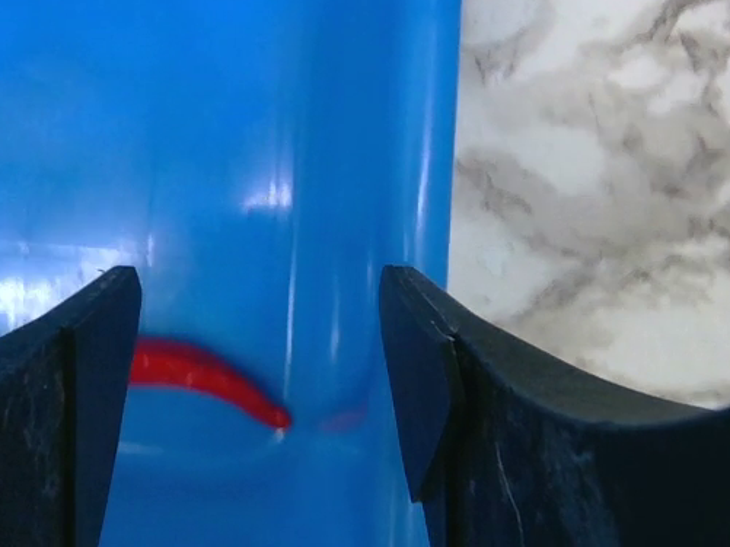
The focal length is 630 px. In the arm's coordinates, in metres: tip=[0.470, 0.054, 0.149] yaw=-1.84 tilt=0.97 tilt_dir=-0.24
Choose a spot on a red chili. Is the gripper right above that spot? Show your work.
Red chili: pixel (171, 363)
Going straight down, the gripper lands at: (281, 271)
Offset right in the picture ≈ -0.043 m
Offset up in the picture ≈ -0.037 m
Picture right, in the arm's axes = (cos(yaw), sin(yaw)) = (cos(-1.84), sin(-1.84)) = (-0.266, -0.964)
Picture up, in the arm's axes = (-sin(yaw), cos(yaw)) = (0.964, -0.266)
Move = offset right * picture right + offset up * picture up = -0.043 * (-0.266, -0.964) + (-0.037) * (0.964, -0.266) = (-0.024, 0.051) m
New position = tip + move = (0.470, 0.054) + (-0.024, 0.051) = (0.446, 0.105) m
Distance to move = sqrt((-0.024)^2 + 0.051^2) = 0.056 m
Lined up (within 0.02 m)? 0.056 >= 0.02, so no
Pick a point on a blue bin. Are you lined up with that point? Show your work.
Blue bin: pixel (51, 64)
Going straight down, the gripper lands at: (281, 271)
Offset right in the picture ≈ -0.102 m
Offset up in the picture ≈ 0.090 m
Picture right, in the arm's axes = (cos(yaw), sin(yaw)) = (cos(-1.84), sin(-1.84)) = (-0.266, -0.964)
Picture up, in the arm's axes = (-sin(yaw), cos(yaw)) = (0.964, -0.266)
Move = offset right * picture right + offset up * picture up = -0.102 * (-0.266, -0.964) + 0.090 * (0.964, -0.266) = (0.114, 0.074) m
New position = tip + move = (0.470, 0.054) + (0.114, 0.074) = (0.584, 0.128) m
Distance to move = sqrt(0.114^2 + 0.074^2) = 0.136 m
Lined up (within 0.02 m)? 0.136 >= 0.02, so no
